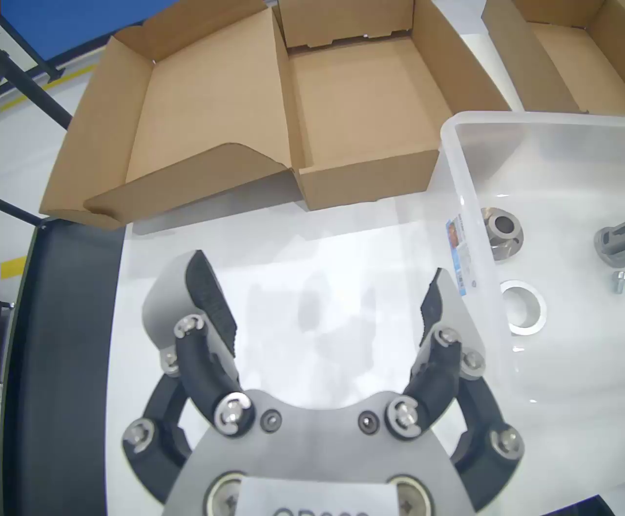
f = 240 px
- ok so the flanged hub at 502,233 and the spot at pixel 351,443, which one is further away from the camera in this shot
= flanged hub at 502,233
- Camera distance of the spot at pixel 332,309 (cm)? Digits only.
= 23.6
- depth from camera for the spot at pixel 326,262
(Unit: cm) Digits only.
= 25.2
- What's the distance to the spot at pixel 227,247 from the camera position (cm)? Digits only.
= 27.3
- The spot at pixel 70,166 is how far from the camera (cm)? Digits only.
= 22.5
